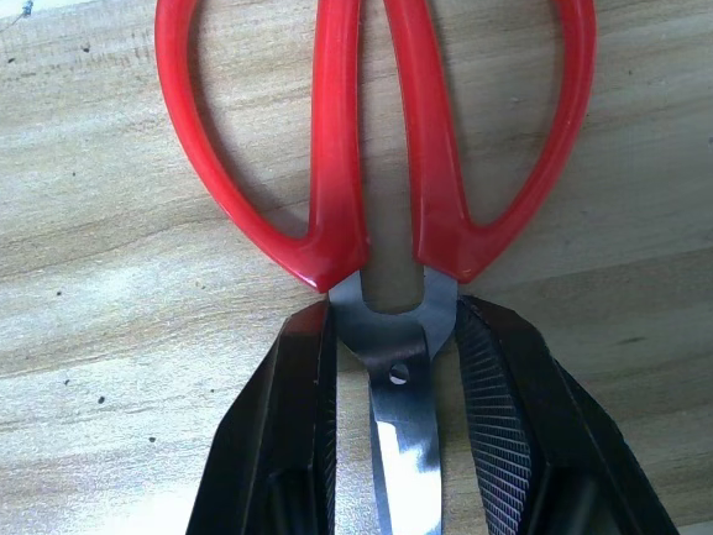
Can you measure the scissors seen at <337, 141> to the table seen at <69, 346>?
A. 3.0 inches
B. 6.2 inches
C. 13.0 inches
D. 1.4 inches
A
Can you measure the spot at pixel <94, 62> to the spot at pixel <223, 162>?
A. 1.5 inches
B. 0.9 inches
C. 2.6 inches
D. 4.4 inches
A
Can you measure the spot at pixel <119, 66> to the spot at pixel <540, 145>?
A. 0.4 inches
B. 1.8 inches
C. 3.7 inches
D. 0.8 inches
C
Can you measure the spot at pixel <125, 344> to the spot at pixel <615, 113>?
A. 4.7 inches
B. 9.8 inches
A
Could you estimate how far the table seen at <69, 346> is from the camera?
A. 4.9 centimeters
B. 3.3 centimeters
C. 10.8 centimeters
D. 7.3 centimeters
C
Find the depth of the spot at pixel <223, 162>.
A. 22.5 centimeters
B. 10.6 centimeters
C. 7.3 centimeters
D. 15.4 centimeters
B
